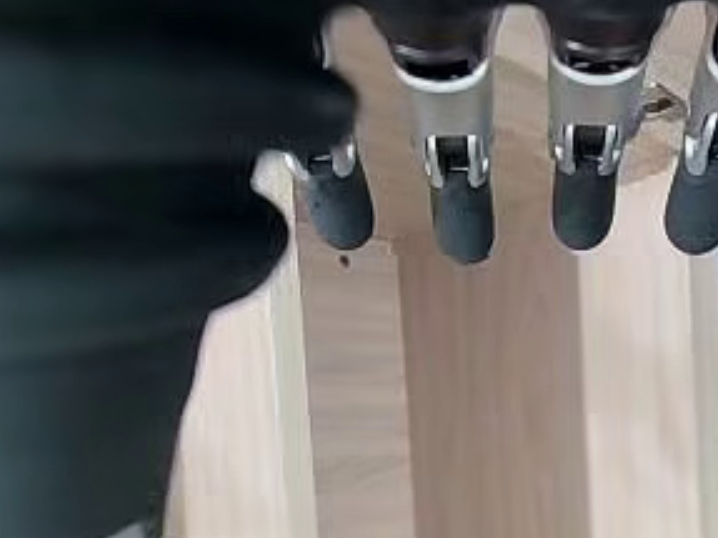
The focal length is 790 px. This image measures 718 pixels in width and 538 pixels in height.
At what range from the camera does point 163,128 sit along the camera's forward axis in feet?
0.179

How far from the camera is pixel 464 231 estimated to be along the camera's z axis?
174 mm

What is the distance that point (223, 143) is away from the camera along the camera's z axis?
0.059 metres

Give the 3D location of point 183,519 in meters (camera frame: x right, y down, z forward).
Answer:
(-0.092, 0.130, 0.404)

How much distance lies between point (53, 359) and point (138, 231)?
0.010 metres

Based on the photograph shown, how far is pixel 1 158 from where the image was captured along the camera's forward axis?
0.049 metres

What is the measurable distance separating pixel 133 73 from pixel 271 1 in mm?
11

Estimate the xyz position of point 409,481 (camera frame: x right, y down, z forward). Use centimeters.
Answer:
(5.1, 22.2, 79.9)

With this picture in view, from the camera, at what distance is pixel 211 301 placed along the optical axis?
0.063 metres

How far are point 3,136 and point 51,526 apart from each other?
0.092 feet

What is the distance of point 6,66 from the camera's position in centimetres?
4.8

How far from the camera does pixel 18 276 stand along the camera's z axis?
51mm

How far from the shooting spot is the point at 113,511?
6.2cm

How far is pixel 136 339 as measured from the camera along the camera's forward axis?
5.8 centimetres

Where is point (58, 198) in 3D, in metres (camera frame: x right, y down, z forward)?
(-0.018, -0.004, 0.052)

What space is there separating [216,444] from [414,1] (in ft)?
1.132
